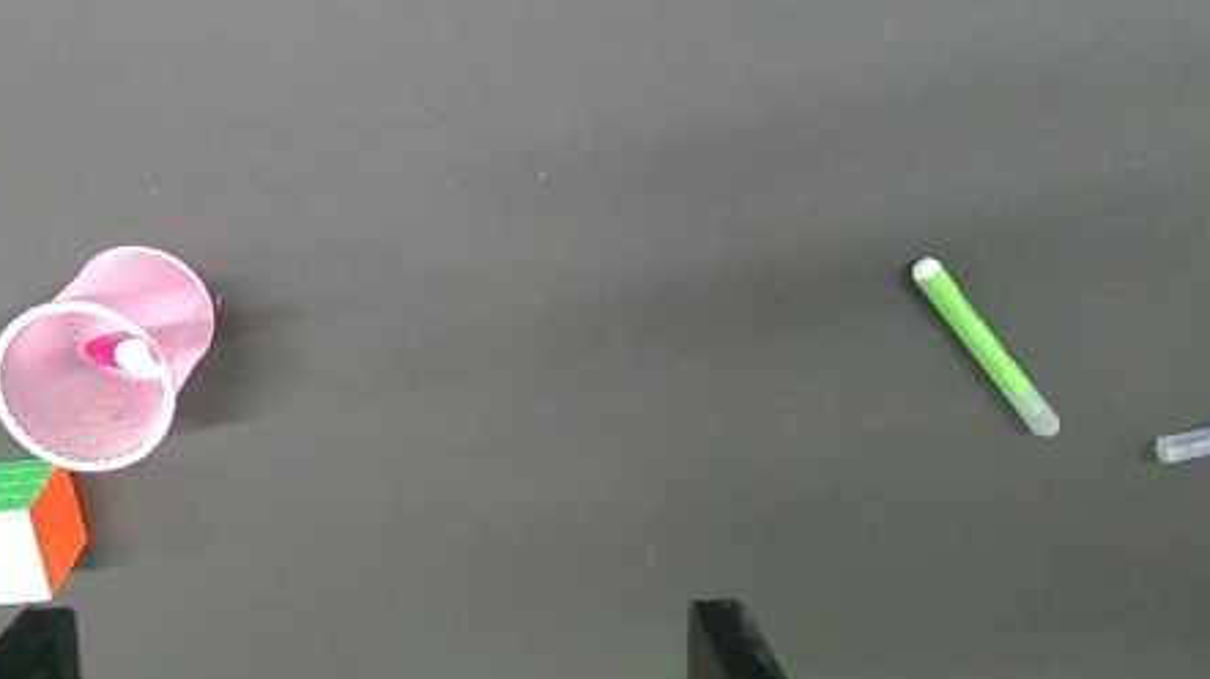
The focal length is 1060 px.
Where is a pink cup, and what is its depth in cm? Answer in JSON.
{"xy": [91, 368], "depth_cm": 57.4}
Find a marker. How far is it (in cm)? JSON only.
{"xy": [934, 280], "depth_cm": 56.5}
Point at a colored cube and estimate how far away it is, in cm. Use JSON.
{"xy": [4, 527], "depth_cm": 58.1}
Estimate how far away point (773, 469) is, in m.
0.62
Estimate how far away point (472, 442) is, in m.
0.62
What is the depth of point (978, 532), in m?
0.63
